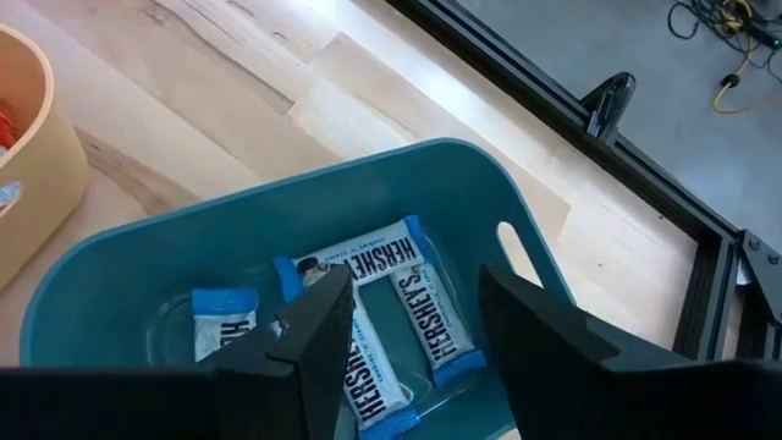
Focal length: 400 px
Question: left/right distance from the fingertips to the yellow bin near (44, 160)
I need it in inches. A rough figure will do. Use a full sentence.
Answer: The lateral move that lines the hand up with the yellow bin near (44, 160) is 6 inches left.

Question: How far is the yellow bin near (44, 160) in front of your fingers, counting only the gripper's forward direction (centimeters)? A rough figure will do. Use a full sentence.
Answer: The forward offset of the yellow bin near (44, 160) from the gripper's fingertips along the approach axis is 6 centimeters.

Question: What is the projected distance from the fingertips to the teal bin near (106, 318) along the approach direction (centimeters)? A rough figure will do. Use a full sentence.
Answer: The gripper's remaining advance to be level with the teal bin near (106, 318) is 4 centimeters.

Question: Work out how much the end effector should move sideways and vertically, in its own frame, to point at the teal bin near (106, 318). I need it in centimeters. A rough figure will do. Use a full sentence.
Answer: To line the gripper up with the teal bin near (106, 318) in its own frame, it should move 13 centimeters left and 4 centimeters down.

